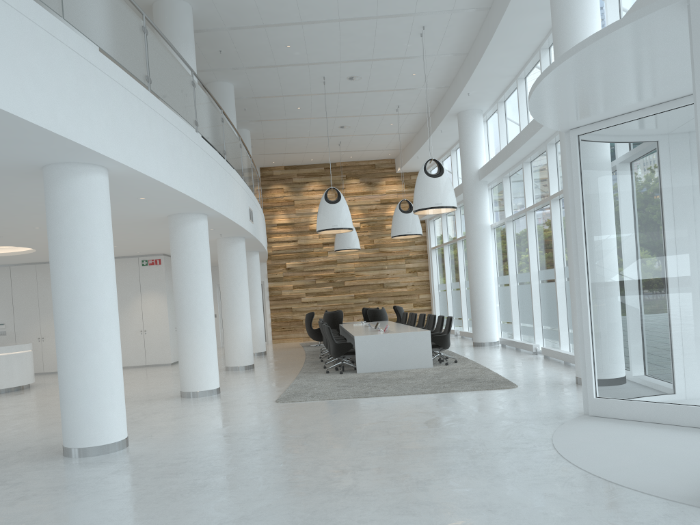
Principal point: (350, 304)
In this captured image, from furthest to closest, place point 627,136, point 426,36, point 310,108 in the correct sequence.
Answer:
point 310,108 > point 426,36 > point 627,136

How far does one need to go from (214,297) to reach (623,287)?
1851 centimetres

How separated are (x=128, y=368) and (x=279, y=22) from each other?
1015cm

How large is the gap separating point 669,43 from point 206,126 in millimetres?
7509

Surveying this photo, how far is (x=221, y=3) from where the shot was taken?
10443 millimetres

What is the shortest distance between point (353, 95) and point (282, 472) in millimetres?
12420

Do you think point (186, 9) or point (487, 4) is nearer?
point (186, 9)

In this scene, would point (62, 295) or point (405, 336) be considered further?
point (405, 336)

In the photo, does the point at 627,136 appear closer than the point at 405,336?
Yes

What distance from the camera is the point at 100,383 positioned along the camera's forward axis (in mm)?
6439

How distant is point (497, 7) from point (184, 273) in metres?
7.25

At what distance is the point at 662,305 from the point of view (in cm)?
597

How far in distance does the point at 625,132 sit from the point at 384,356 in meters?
6.66

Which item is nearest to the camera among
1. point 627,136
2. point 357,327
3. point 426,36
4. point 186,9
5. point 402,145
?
point 627,136

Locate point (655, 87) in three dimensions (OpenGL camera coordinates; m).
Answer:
(2.68, 1.91, -5.33)

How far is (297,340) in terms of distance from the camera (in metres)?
23.0

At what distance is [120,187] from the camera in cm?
779

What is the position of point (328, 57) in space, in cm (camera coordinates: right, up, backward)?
(-46, 532, -1308)

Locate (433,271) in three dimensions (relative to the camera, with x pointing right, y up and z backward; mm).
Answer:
(3132, 1262, -22861)

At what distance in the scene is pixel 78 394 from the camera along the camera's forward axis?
637cm

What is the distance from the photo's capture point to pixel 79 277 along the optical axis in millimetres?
6370

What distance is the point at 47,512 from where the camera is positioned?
462cm

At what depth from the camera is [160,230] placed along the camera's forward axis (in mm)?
12102
